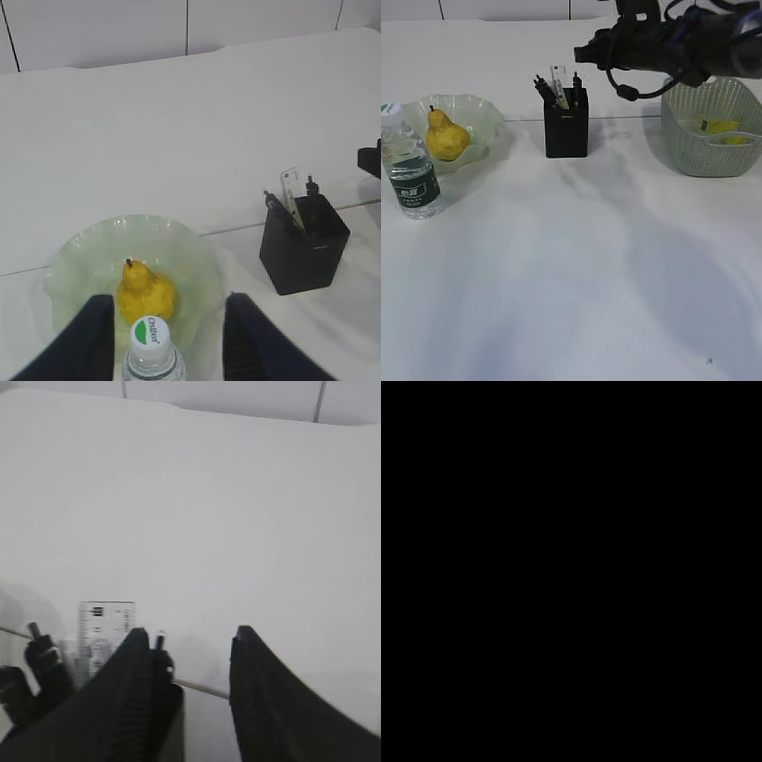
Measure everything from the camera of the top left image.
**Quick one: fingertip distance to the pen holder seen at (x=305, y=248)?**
17.4 inches, roughly.

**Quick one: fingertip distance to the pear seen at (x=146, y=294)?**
16.2 inches, roughly.

